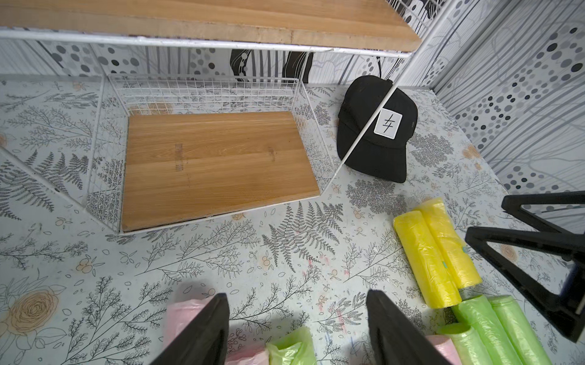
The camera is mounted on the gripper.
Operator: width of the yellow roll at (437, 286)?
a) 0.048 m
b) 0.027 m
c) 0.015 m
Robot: a
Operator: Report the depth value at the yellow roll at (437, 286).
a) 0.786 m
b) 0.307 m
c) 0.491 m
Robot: b
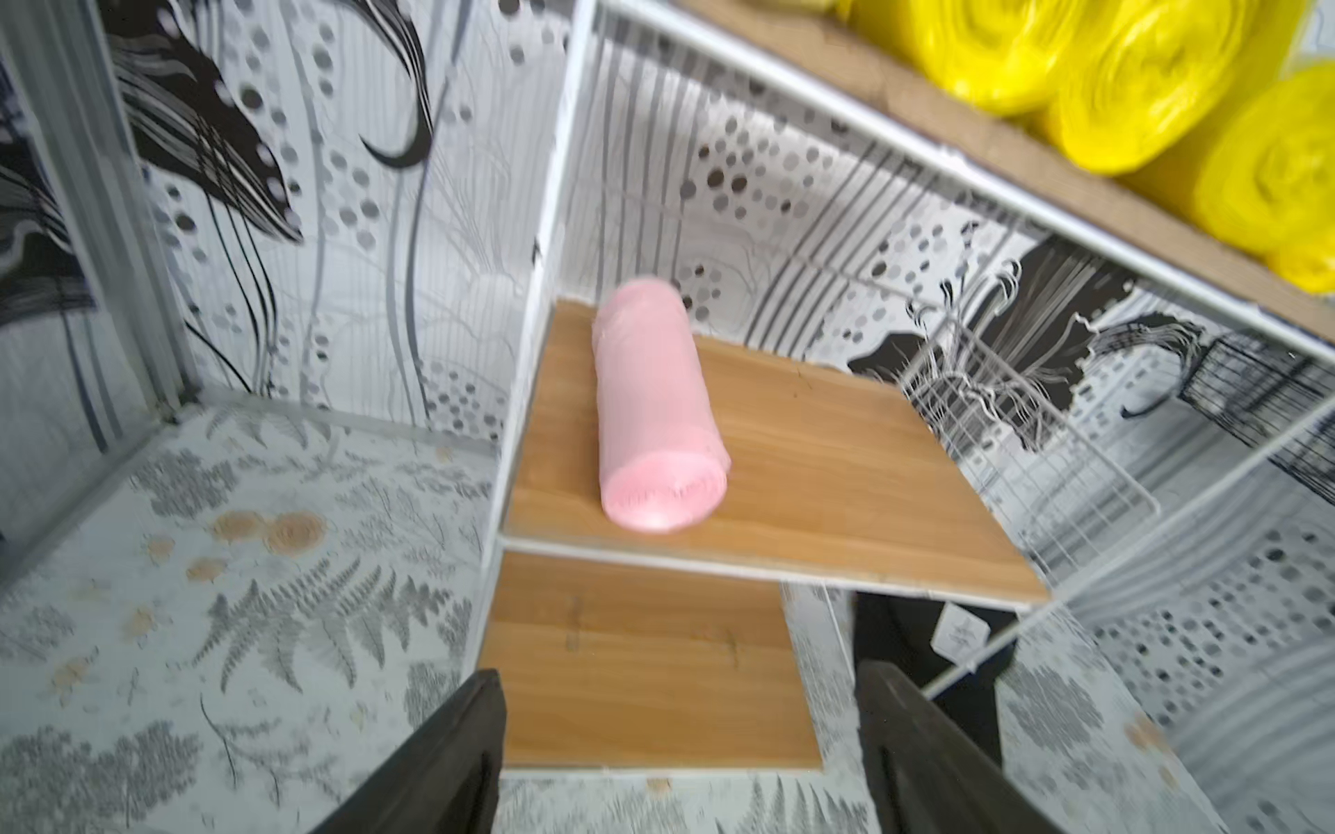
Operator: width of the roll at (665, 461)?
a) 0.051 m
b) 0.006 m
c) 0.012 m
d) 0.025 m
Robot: a
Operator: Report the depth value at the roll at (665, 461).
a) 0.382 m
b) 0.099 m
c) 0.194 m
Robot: c
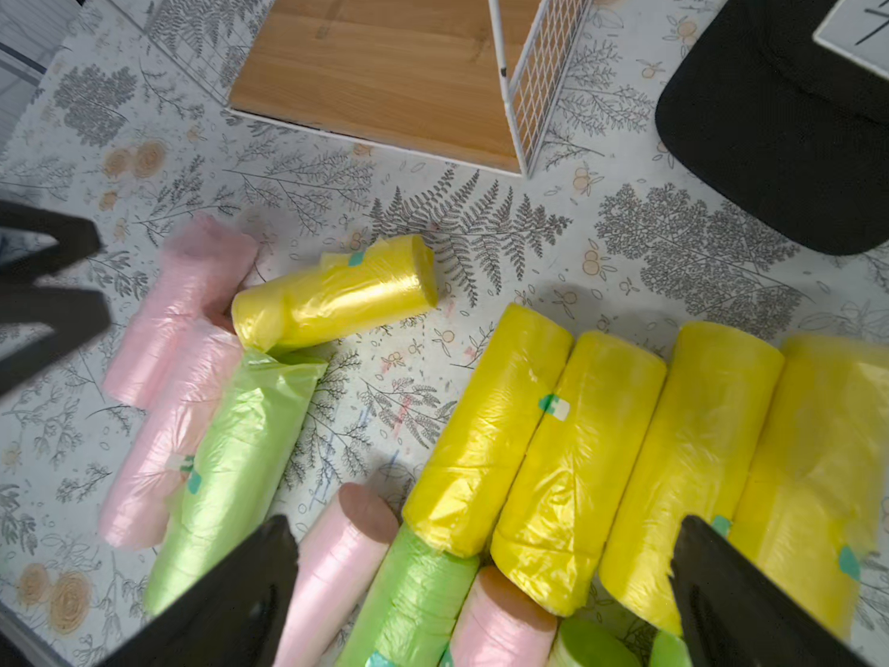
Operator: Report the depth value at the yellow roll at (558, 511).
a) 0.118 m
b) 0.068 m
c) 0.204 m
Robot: c
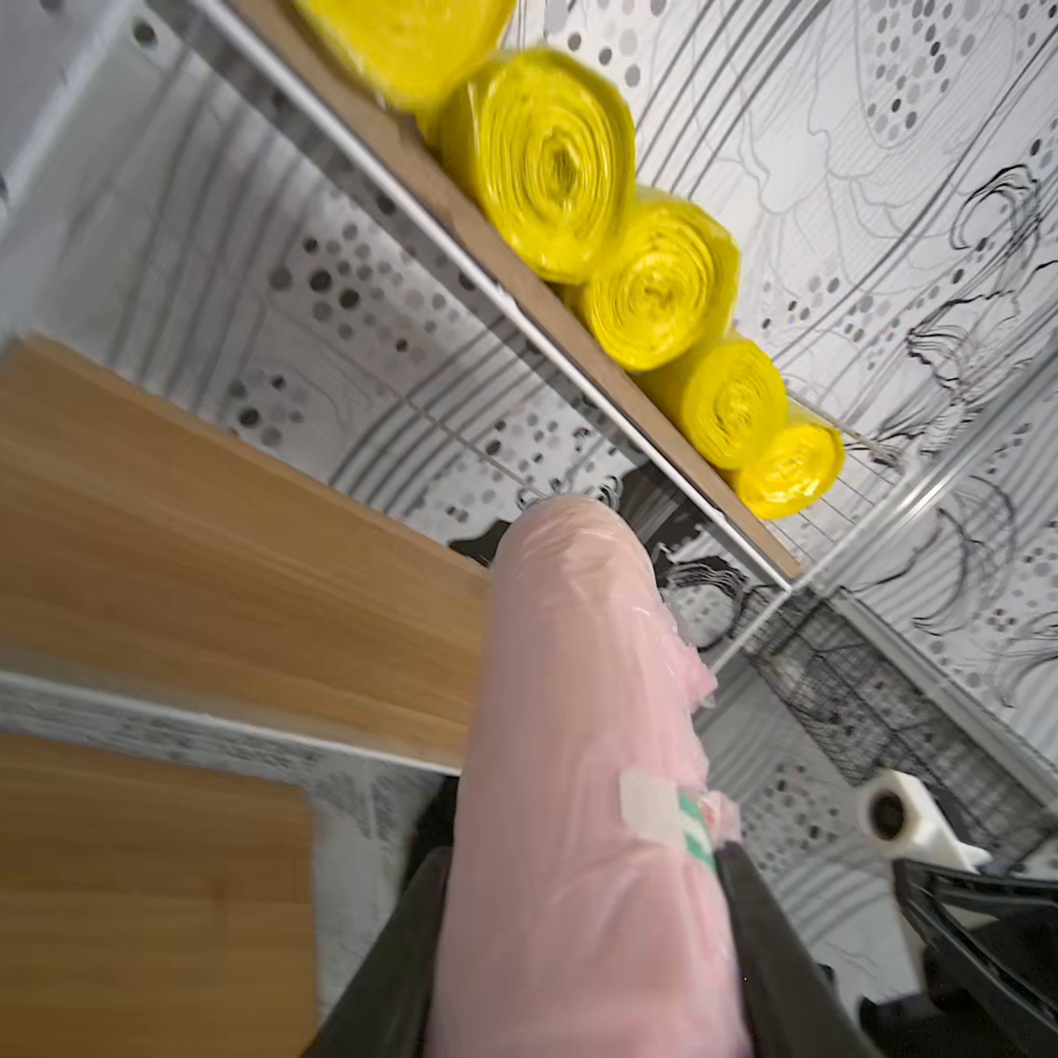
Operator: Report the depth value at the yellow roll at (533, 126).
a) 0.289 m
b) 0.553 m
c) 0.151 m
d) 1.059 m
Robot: c
